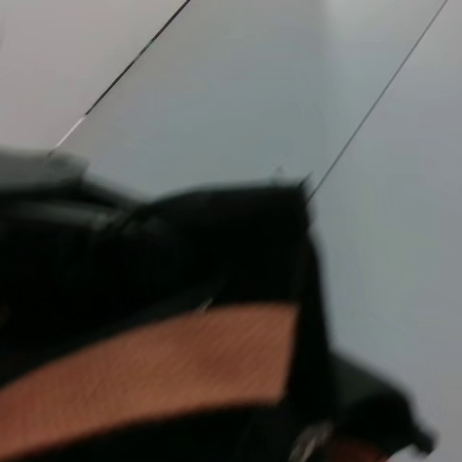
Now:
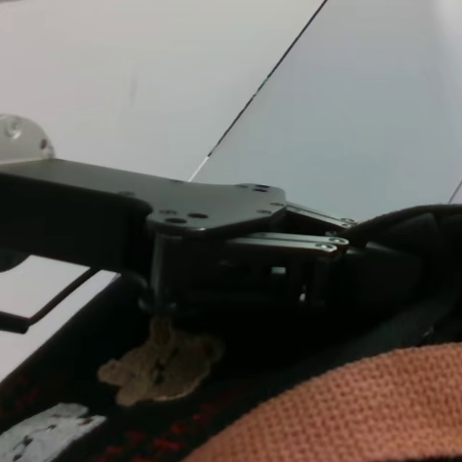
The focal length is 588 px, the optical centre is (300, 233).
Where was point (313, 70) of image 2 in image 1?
[201, 43]
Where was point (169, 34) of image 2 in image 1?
out of view
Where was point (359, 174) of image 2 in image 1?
[240, 153]
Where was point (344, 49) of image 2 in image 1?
[233, 25]
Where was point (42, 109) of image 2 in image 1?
out of view
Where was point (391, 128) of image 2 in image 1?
[274, 109]
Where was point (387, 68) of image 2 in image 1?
[274, 50]
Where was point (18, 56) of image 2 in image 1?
out of view
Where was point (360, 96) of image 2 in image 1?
[246, 75]
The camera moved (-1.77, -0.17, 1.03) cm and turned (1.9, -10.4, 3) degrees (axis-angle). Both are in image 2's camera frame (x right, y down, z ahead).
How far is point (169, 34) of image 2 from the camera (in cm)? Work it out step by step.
In image 1: out of view, so can't triangulate
Depth ≈ 85.1 cm
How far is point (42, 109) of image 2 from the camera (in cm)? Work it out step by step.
In image 1: out of view, so can't triangulate
Depth ≈ 75.8 cm
